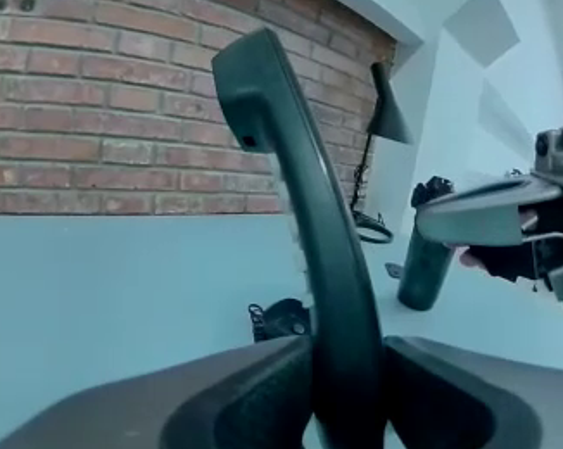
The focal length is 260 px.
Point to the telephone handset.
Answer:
[304,201]

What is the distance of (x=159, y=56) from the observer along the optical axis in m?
0.526

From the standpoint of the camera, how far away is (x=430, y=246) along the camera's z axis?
355 millimetres

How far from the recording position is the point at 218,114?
63.7cm

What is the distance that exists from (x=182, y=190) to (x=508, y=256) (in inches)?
26.40

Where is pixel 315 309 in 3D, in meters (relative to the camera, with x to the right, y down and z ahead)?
(0.011, 0.031, 0.091)

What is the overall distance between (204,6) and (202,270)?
594 mm

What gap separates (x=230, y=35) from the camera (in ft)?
1.876

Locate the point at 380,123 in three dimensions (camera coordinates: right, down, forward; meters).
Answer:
(0.256, -0.272, 0.627)

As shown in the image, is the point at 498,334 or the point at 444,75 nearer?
the point at 498,334

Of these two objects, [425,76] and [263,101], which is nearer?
[263,101]

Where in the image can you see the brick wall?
(21,78)

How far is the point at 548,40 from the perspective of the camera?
124.5cm

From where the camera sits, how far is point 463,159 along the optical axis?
0.918m

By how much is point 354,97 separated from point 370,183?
1.101ft

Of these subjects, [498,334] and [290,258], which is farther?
[290,258]

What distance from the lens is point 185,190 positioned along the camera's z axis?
66.5cm

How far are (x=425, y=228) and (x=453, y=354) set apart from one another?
0.103 m

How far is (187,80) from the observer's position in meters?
0.574
